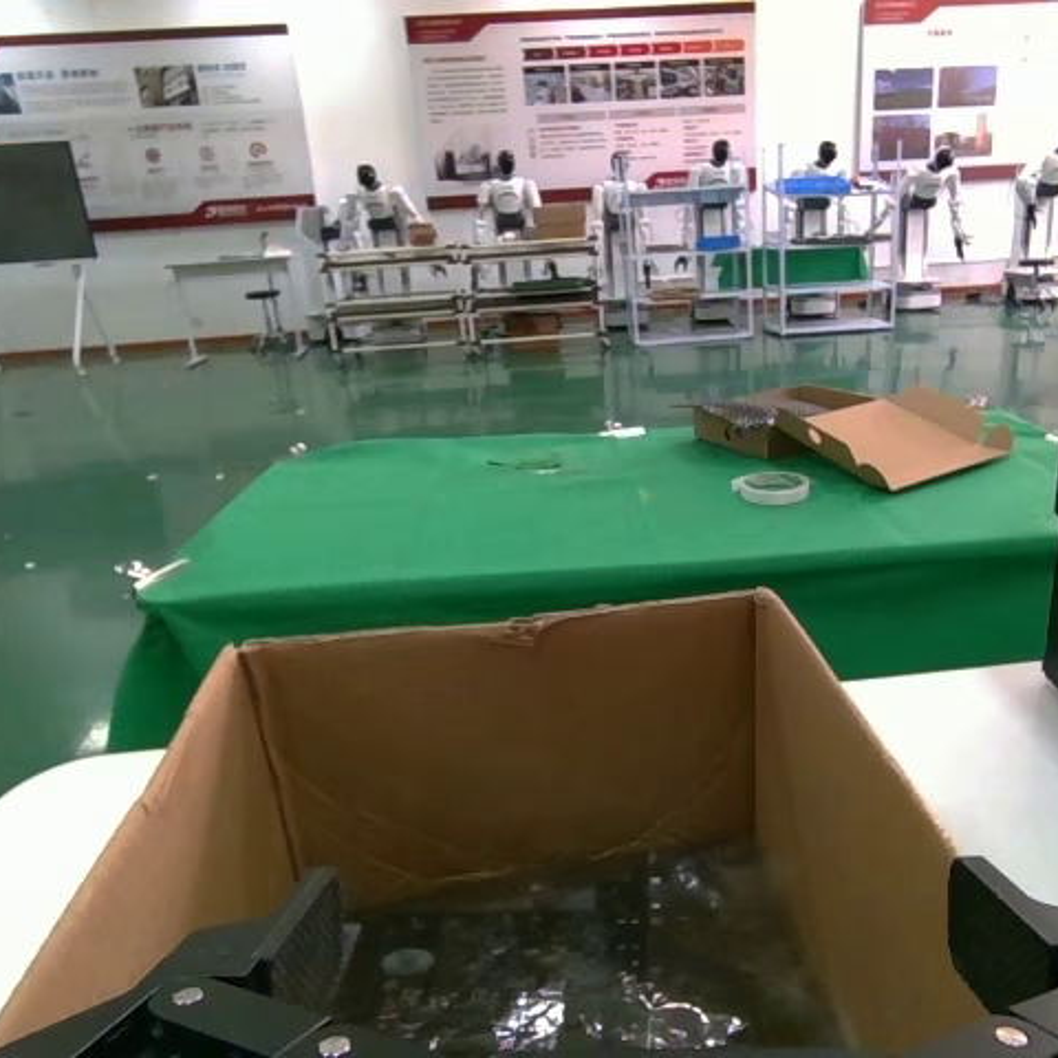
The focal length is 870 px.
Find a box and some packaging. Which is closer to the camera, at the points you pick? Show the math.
Box: pixel (417, 759), depth: about 40.4 cm
Packaging: pixel (765, 441), depth: about 120.5 cm
Depths: 40.4 < 120.5
Closer to the camera: box
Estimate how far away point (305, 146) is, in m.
6.32
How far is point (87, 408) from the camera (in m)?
5.47
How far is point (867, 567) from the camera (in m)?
0.89
